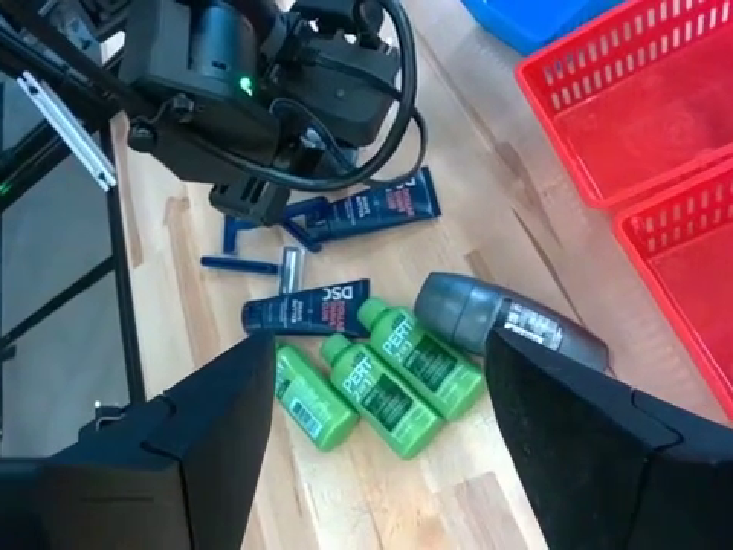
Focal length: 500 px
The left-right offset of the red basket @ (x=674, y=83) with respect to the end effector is 20.1 cm right.
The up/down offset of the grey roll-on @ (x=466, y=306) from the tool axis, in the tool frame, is 6.7 cm down.
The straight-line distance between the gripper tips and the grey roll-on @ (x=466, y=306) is 19.8 cm.
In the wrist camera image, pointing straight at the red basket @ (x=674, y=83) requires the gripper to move up.
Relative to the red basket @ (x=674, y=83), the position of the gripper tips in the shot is lower.
